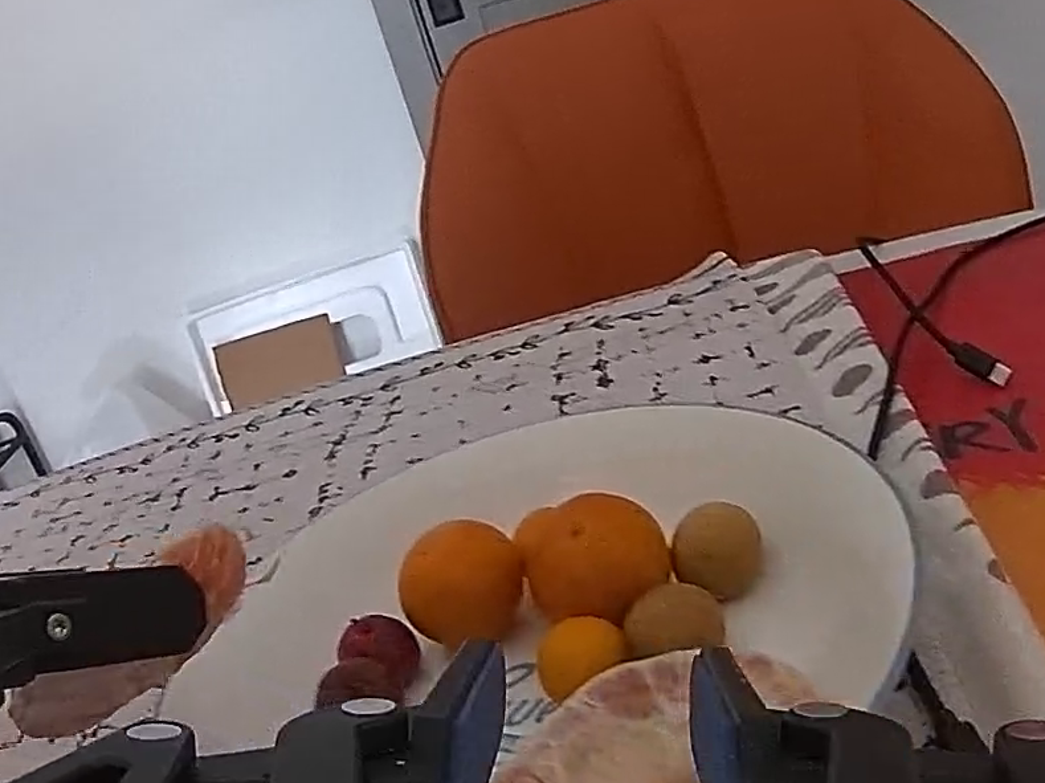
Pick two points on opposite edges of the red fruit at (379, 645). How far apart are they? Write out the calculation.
Physical span ~ 2.5 cm
Endpoints: (348, 624), (417, 672)
Span in pixels = sqrt((417 - 348)**2 + (672 - 624)**2) = 84 px
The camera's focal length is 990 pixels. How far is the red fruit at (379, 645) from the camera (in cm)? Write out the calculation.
Distance = focal length * physical span / span in pixels = 990 * 2.5 / 84 = 29.5 cm
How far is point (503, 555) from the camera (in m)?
0.28
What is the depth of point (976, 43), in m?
1.34
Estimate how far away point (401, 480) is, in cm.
33.3
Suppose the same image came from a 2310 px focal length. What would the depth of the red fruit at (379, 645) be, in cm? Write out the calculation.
Distance = focal length * physical span / span in pixels = 2310 * 2.5 / 84 = 68.8 cm
